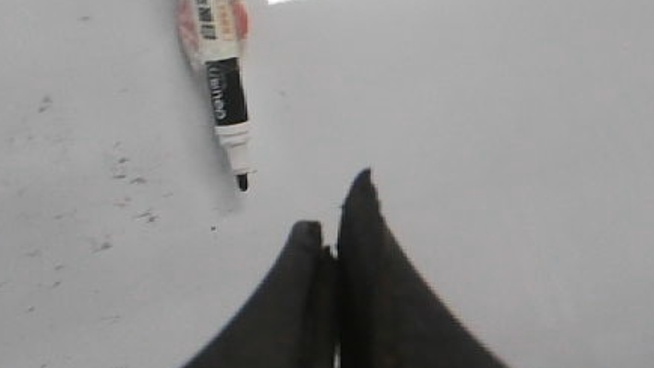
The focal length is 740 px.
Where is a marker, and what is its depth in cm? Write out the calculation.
Position in the image: (213, 17)
Edge pixels: (180, 28), (246, 20)
Apparent size = sqrt((246 - 180)**2 + (28 - 20)**2) = 66 px
Real size ~ 2.7 cm
Distance from the camera = focal length * real size / apparent size = 740 * 2.7 / 66 = 30.3 cm
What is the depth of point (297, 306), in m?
0.092
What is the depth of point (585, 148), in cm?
35.6
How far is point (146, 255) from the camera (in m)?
0.330
